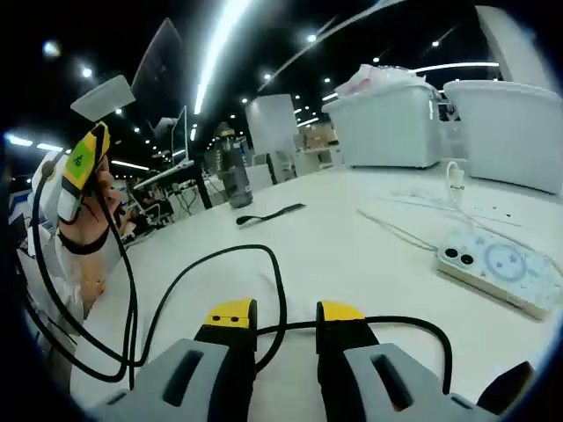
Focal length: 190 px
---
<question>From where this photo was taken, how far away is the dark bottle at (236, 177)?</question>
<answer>Estimated at 48.2 centimeters.</answer>
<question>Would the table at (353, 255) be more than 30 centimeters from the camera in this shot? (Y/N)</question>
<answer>N</answer>
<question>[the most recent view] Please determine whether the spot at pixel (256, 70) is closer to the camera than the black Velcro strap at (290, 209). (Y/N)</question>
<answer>N</answer>
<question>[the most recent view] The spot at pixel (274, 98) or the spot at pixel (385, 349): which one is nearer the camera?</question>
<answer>I'd say the spot at pixel (385, 349).</answer>
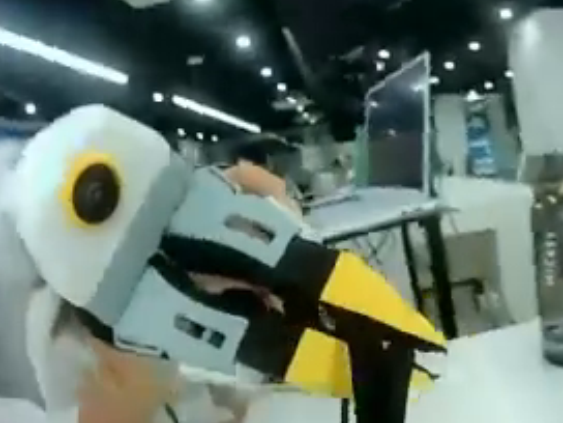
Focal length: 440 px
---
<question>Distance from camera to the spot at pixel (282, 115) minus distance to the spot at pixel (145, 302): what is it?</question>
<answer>The spot at pixel (282, 115) is farther by 556.2 centimeters.</answer>
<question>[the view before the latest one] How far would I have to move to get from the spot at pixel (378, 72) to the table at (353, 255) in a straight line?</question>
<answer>Straight line: 57.3 centimeters.</answer>
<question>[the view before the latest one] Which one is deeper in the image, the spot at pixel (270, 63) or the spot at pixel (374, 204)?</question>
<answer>The spot at pixel (270, 63) is the farther one.</answer>
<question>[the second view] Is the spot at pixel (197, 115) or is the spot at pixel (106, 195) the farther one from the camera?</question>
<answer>The spot at pixel (197, 115) is the farther one.</answer>
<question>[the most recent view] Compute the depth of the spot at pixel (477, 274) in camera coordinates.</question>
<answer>About 201.7 centimeters.</answer>
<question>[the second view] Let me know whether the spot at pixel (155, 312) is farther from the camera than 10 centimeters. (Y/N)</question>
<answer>Y</answer>
